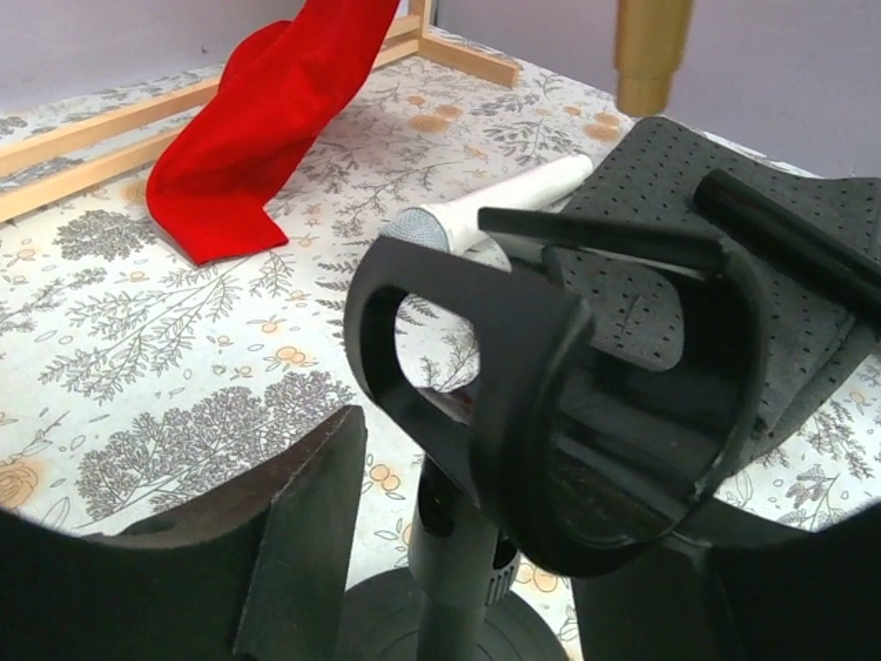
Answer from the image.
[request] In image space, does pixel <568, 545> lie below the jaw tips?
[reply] yes
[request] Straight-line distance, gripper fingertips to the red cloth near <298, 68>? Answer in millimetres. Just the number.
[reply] 356
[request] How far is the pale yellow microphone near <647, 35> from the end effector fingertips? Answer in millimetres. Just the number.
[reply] 197
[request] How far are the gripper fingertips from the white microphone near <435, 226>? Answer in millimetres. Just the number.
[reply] 237
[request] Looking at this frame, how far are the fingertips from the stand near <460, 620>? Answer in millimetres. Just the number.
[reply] 50
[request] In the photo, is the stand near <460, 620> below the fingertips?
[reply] yes
